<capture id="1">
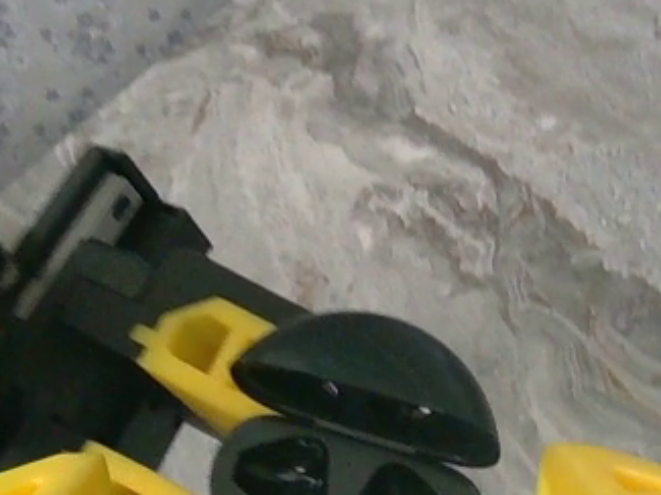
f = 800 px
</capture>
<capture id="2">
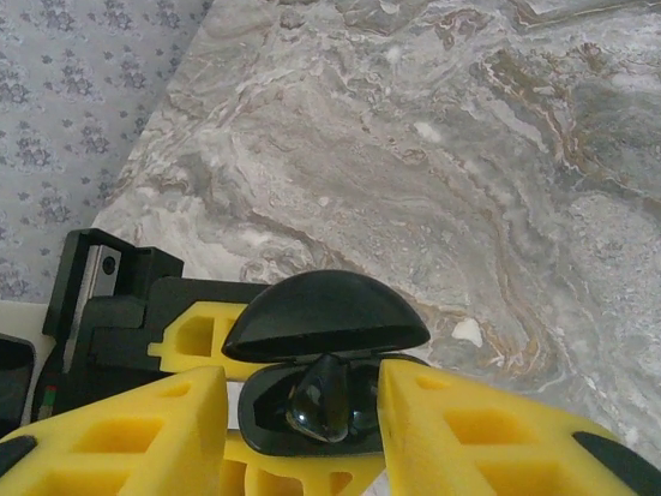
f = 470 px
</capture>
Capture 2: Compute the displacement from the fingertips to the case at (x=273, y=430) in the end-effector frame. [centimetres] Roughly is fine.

1 centimeter to the left, 2 centimeters down and 1 centimeter forward from the fingertips.

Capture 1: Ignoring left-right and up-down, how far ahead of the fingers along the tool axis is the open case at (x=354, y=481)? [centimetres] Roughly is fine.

Close to 3 centimeters.

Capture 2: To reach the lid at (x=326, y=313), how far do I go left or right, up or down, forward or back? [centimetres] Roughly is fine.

I'd say 1 centimeter to the right, 1 centimeter up and 1 centimeter forward.

